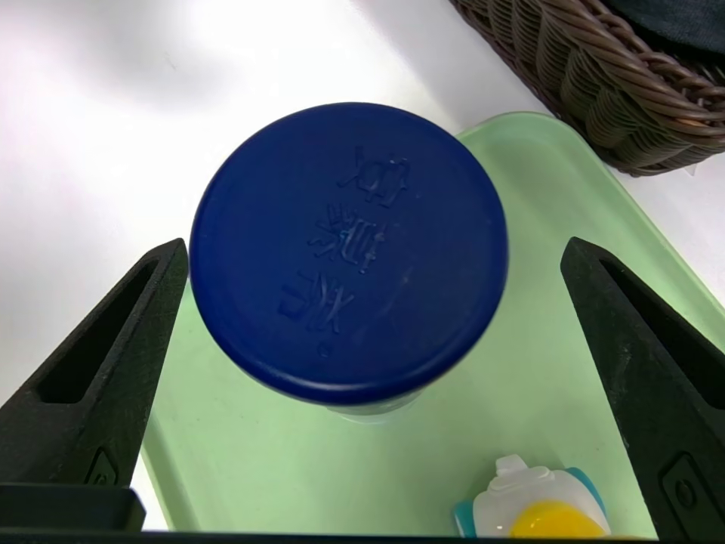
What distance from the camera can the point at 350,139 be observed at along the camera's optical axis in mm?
79

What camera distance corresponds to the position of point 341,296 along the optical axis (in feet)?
0.23

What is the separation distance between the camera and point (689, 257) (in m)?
0.26

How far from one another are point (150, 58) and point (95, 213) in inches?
4.35

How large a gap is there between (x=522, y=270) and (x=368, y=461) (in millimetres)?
121

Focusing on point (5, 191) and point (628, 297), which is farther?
point (5, 191)

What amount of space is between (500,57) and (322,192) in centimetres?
26.4

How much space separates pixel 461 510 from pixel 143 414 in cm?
16.8

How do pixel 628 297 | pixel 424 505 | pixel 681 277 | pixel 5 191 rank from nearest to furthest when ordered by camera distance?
1. pixel 628 297
2. pixel 424 505
3. pixel 681 277
4. pixel 5 191

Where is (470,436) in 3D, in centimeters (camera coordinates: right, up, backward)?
(5.0, -7.6, -23.1)

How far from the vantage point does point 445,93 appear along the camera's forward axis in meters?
0.29

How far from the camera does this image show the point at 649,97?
173mm

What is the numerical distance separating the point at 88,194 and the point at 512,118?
0.803 feet

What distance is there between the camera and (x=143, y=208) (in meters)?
0.28

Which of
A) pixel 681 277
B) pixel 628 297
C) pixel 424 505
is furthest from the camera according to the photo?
pixel 681 277

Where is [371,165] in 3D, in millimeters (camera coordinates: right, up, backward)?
(1, 17, -77)

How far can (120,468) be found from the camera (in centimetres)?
7.8

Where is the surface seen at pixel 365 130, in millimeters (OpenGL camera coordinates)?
(0, 23, -79)

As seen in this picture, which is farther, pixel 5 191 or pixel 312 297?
pixel 5 191

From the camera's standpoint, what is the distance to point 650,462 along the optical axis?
0.09 metres

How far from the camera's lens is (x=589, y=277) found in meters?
0.11

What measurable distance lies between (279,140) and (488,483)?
0.20m

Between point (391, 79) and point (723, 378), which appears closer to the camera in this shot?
point (723, 378)
